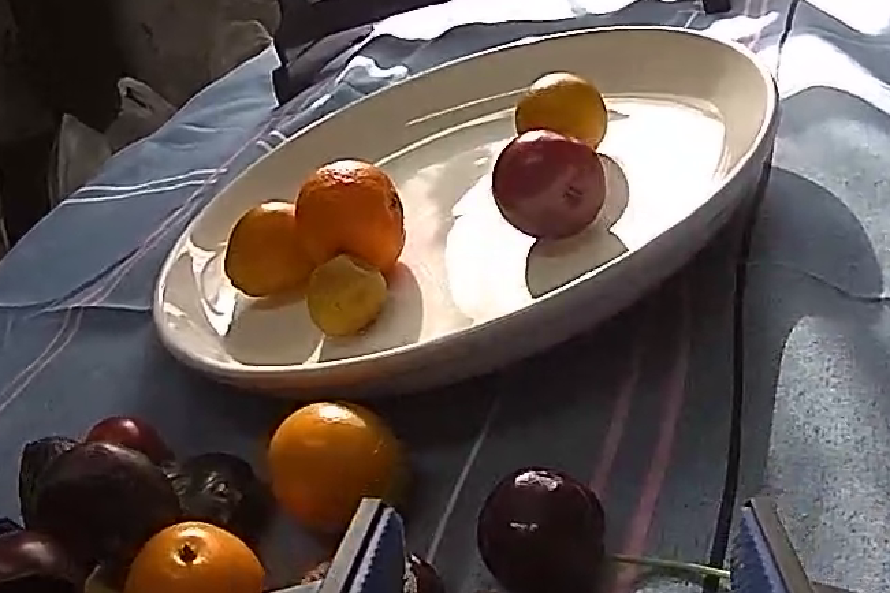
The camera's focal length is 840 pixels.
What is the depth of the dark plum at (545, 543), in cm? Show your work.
Real size: about 2.8 cm
Opposite edges: (476, 543), (606, 543)
Apparent size = 606 - 476 = 130 px
Depth = focal length * real size / apparent size = 840 * 2.8 / 130 = 18.1 cm
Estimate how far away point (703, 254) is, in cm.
27.3
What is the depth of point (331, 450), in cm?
20.5
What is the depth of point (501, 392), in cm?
25.0
